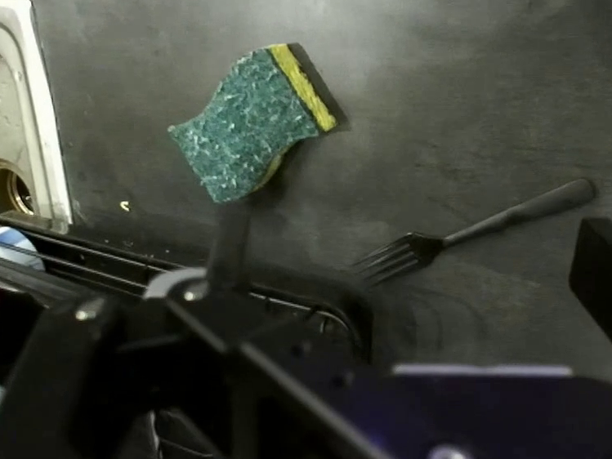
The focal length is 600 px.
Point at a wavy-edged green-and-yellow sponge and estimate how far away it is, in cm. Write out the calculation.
Pixel: (246, 127)
Edge pixels: (192, 168), (317, 71)
Apparent size = sqrt((317 - 192)**2 + (168 - 71)**2) = 158 px
True size ~ 11.7 cm
Distance = focal length * true size / apparent size = 600 * 11.7 / 158 = 44.4 cm
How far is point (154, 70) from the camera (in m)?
0.467
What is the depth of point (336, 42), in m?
0.391
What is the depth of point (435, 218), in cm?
39.5
